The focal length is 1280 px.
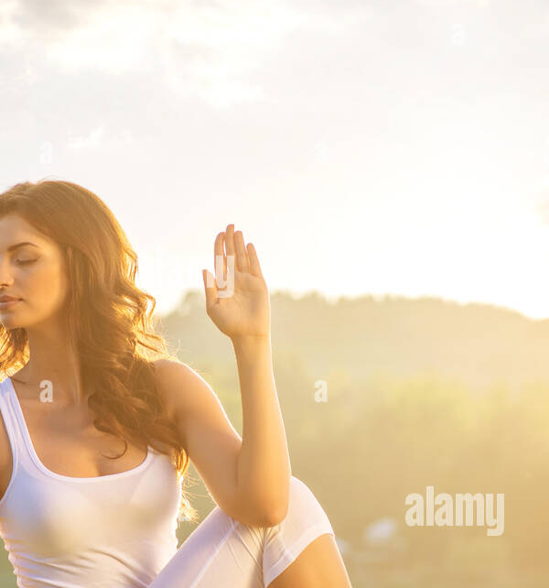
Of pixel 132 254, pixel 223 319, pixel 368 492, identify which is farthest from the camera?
pixel 368 492

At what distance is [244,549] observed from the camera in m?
2.32

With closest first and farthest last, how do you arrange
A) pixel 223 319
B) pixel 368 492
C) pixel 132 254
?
1. pixel 223 319
2. pixel 132 254
3. pixel 368 492

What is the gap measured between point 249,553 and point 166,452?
344mm

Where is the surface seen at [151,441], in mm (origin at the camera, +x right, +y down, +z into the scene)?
(-249, 297, 2574)

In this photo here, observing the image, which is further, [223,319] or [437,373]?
[437,373]

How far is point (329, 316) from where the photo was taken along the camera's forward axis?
6101 centimetres

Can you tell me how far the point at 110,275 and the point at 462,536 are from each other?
5575cm

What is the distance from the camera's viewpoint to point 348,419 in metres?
54.3

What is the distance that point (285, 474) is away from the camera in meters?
2.33

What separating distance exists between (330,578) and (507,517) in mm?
55771

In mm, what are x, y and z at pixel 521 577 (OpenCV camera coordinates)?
(10152, 11703, 53494)

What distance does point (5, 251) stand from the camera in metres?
2.66

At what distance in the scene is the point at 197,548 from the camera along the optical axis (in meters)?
2.33

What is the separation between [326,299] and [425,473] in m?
11.1

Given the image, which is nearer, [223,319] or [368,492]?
[223,319]

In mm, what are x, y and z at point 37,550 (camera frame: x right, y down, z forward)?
(-463, 502, 2467)

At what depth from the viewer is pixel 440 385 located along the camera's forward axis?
2304 inches

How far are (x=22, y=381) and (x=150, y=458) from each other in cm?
34

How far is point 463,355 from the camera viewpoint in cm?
6421

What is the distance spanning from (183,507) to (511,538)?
5392cm

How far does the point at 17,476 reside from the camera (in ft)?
8.14
